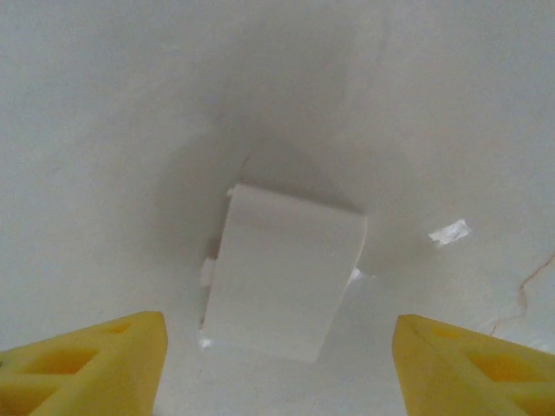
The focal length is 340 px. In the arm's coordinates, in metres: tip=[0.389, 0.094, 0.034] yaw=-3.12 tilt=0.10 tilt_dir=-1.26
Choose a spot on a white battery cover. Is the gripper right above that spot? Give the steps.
White battery cover: at (281, 273)
Going straight down, the gripper lands at: (282, 294)
Error right in the picture ≈ 0.000 m
Error up in the picture ≈ 0.008 m
Picture right, in the arm's axes = (cos(yaw), sin(yaw)) = (cos(-3.12), sin(-3.12)) = (-1.000, -0.022)
Picture up, in the arm's axes = (-sin(yaw), cos(yaw)) = (0.022, -1.000)
Move = error right × picture right + error up × picture up = 0.000 × (-1.000, -0.022) + 0.008 × (0.022, -1.000) = (0.000, -0.008) m
New position = tip + move = (0.389, 0.094) + (0.000, -0.008) = (0.389, 0.086) m
Distance to move = √(0.000² + (-0.008)²) = 0.008 m
Lined up (within 0.02 m)? 0.008 < 0.02, so yes
